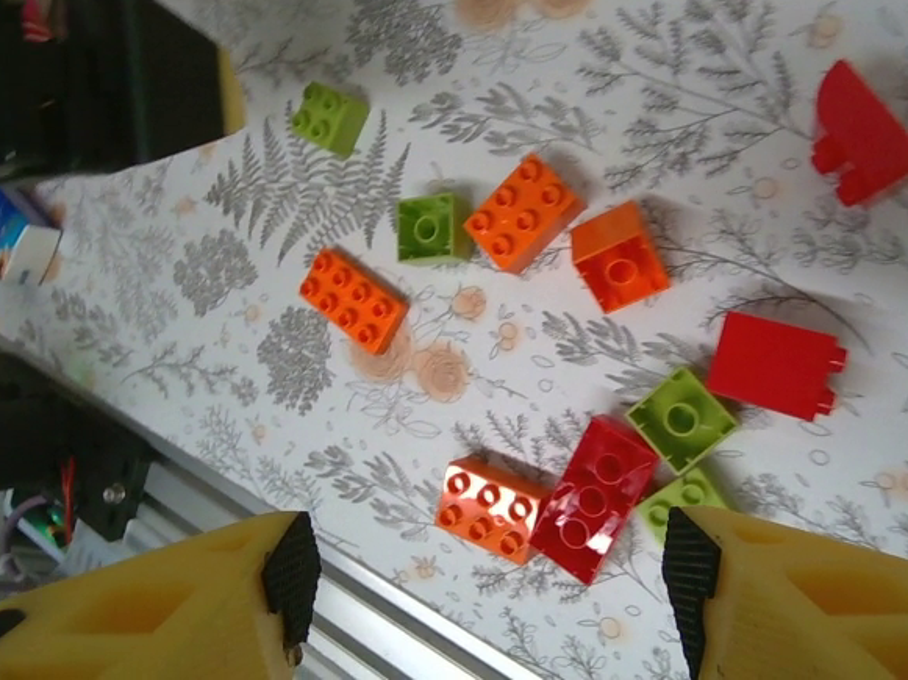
If the picture were flipped upside down, would the green lego @ (679, 418) be above the orange lego @ (533, 207)?
(A) no
(B) yes
Answer:
B
Setting something down next to the red plastic brick @ (772, 366) but not between the red plastic brick @ (772, 366) and the orange lego @ (533, 207), which side of the red plastic brick @ (772, 366) should it go, left or right?
(A) right
(B) left
Answer:
A
Sweeping right in the camera image, does the gripper travel away from or toward the red plastic brick @ (772, 366)?
(A) away from
(B) toward
Answer:
B
From the wrist camera's view, if the gripper slides right, is it moving toward or away from the green lego @ (679, 418)?
(A) away from
(B) toward
Answer:
B
Does nudging the orange lego @ (533, 207) on its left side, as the camera sees it, move it closer or farther, relative to the green lego @ (679, 418)?
(A) closer
(B) farther
Answer:
A
